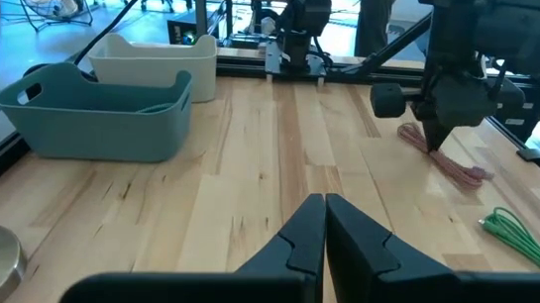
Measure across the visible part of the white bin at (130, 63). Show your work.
Real size ≈ 18.2 cm
Edge pixels: (92, 67), (215, 68)
Size in the image = sqrt((215 - 92)^2 + (68 - 67)^2) = 123 px
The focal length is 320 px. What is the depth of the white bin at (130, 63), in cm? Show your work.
Depth = focal length * real size / size in the image = 320 * 18.2 / 123 = 47.3 cm
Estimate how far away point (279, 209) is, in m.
0.371
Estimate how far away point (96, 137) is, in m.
0.378
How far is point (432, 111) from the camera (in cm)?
40.7
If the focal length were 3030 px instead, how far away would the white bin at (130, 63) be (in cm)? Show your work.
Depth = focal length * real size / size in the image = 3030 * 18.2 / 123 = 448.3 cm
